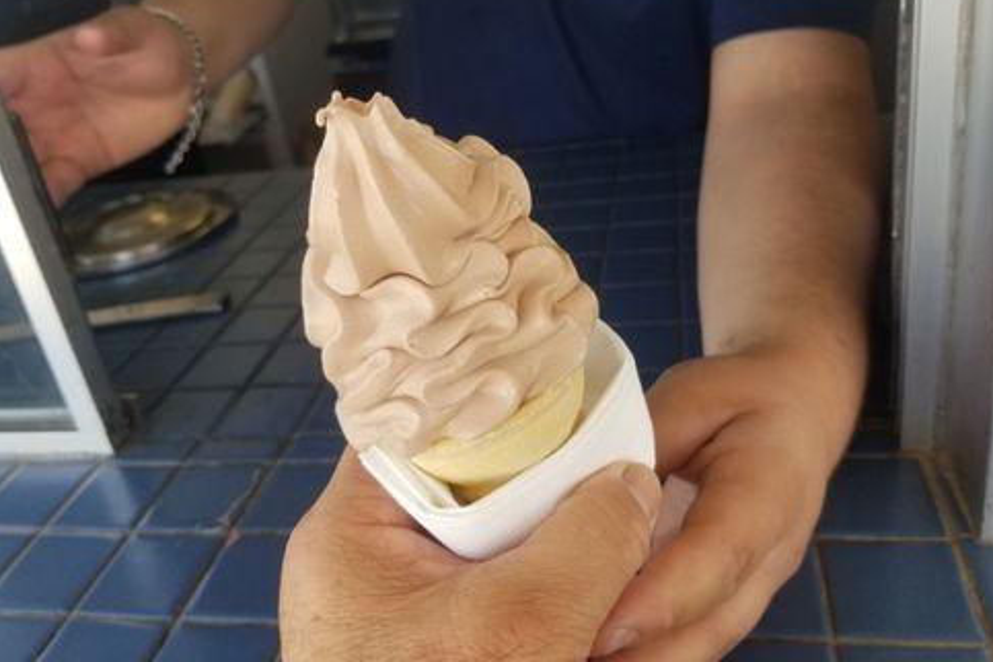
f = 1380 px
> What distance separates the soft serve swirl at (430, 280) from the white paper cup at (543, 480) in centimeters? Just the number.
6.2
> How wide is the soft serve swirl, so I know how far to open the claw in centimeters? Just the number.
9.1
> Of the silver bracelet and the soft serve swirl, which is a longer way from the camera?
silver bracelet
